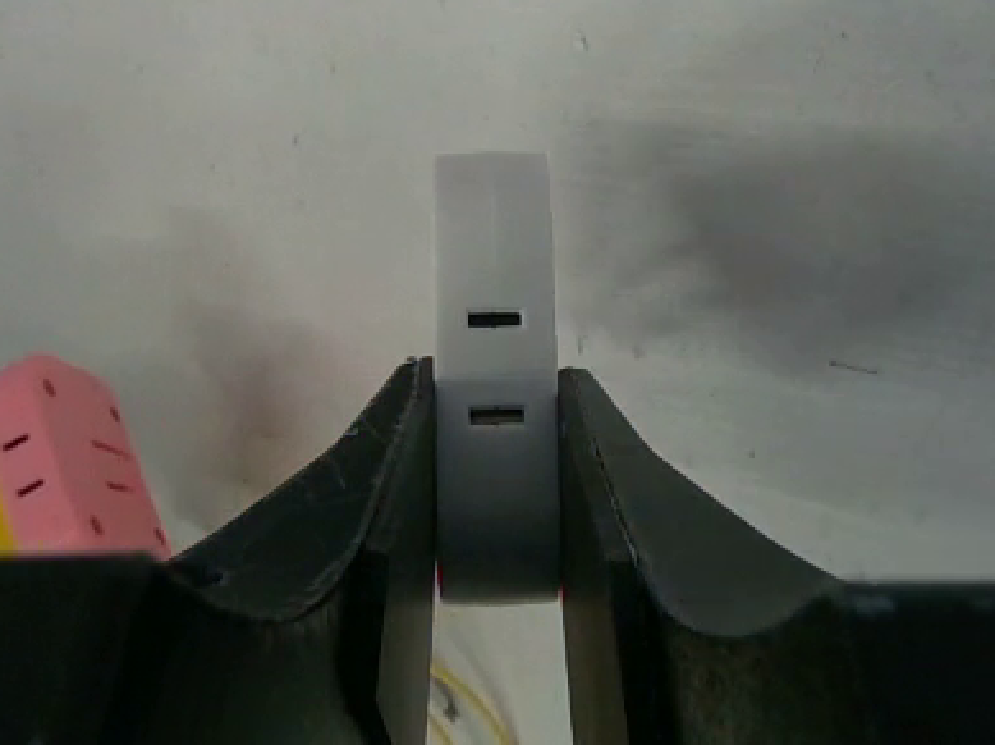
Shifting my gaze from the cube near (x=60, y=446) to the white charger block near (x=497, y=259) in this shot, do my eyes move left or right?
right

Which way should the wrist camera pan, left or right, to push the cube near (x=60, y=446) out of the image soonest?
right

